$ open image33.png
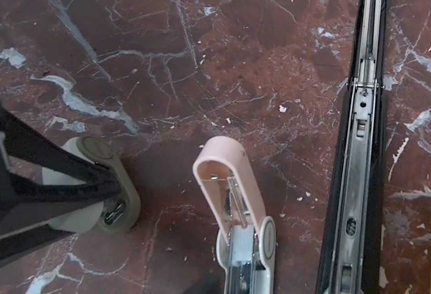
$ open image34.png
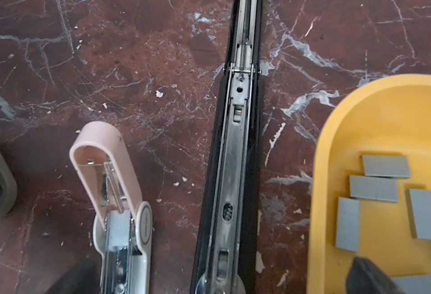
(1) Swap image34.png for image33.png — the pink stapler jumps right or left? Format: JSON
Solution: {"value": "right"}
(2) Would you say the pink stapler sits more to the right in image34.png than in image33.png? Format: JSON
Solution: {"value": "no"}
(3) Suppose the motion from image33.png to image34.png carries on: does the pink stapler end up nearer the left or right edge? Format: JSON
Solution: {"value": "left"}
